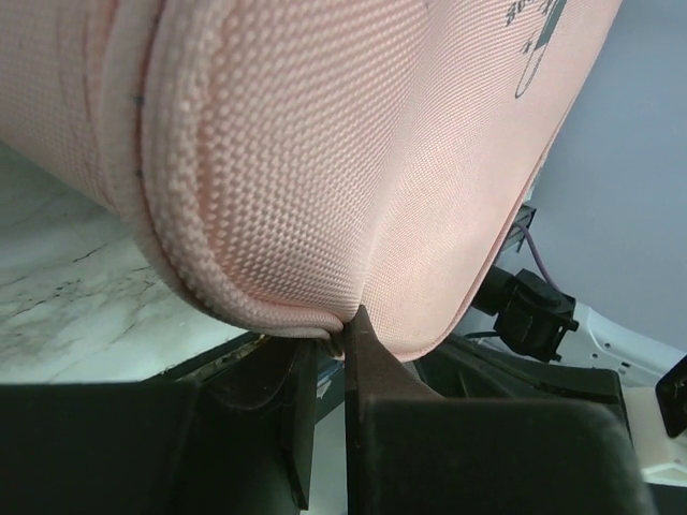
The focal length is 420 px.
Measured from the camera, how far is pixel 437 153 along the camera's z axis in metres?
0.139

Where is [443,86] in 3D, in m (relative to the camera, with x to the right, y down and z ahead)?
(0.028, -0.051, 0.121)

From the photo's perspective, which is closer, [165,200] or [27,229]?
[165,200]

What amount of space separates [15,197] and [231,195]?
0.102 meters

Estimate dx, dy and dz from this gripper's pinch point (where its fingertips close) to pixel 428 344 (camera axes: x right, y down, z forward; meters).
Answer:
(0.048, 0.023, 0.066)

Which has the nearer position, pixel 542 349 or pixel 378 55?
pixel 378 55

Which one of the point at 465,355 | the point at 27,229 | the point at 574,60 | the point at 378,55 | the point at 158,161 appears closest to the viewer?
the point at 158,161

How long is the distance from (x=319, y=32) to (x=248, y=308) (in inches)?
2.09

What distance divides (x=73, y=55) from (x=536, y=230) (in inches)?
32.67

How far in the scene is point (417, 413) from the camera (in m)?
0.033

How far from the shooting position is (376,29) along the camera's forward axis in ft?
0.263

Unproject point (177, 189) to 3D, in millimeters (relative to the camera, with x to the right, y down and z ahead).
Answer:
(-26, -11, 64)

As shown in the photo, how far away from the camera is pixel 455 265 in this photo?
20.0 cm

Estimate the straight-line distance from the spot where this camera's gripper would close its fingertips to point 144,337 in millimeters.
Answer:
100

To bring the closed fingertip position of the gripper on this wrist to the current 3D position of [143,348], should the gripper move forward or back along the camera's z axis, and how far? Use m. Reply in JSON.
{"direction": "forward", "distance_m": 0.048}

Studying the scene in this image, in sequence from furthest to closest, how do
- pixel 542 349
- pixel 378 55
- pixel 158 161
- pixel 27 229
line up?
pixel 542 349, pixel 27 229, pixel 378 55, pixel 158 161

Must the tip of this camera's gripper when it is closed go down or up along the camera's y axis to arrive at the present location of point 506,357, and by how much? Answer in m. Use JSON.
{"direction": "down", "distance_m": 0.039}

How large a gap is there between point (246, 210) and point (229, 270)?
12 mm

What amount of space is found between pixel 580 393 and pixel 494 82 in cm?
18.7

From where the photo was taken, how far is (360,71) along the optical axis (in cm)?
8.2

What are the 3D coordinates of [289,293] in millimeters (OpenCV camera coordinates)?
(-13, 7, 97)

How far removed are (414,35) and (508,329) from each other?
18.54 inches

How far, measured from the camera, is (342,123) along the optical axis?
85 millimetres

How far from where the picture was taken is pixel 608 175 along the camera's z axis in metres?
0.694

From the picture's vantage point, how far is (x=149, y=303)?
0.188 m

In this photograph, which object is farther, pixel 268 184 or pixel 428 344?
pixel 428 344

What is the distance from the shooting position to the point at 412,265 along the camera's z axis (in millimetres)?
165
